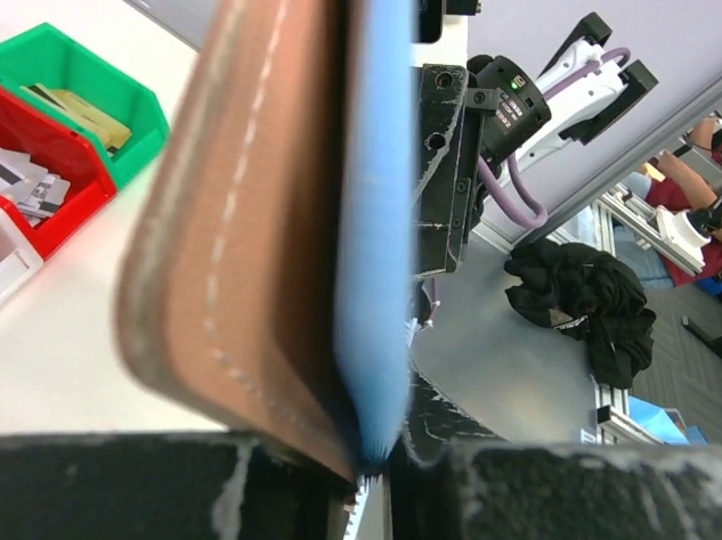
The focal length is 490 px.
you're the gripper. is the card holder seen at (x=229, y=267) less than 2 in from your fingertips? No.
